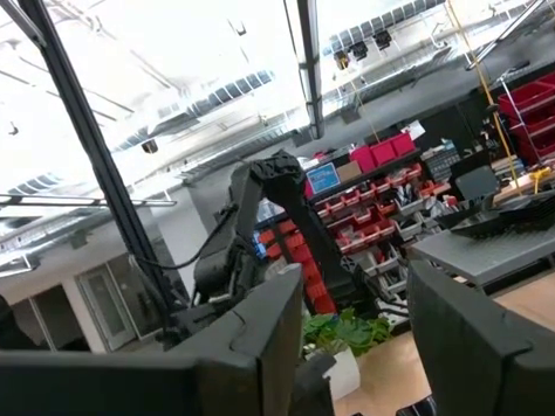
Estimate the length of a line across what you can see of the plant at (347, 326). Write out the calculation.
True size ≈ 6.1 cm
Edges: (347, 309), (347, 346)
Apparent size = 346 − 309 = 37 px
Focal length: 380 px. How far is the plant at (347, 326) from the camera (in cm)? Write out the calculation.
Depth = focal length × true size / apparent size = 380 × 6.1 / 37 = 62.6 cm
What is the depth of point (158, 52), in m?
3.189
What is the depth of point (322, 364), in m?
0.406
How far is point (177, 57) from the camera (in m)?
3.335
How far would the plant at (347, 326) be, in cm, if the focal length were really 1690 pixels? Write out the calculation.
Depth = focal length × true size / apparent size = 1690 × 6.1 / 37 = 278.6 cm
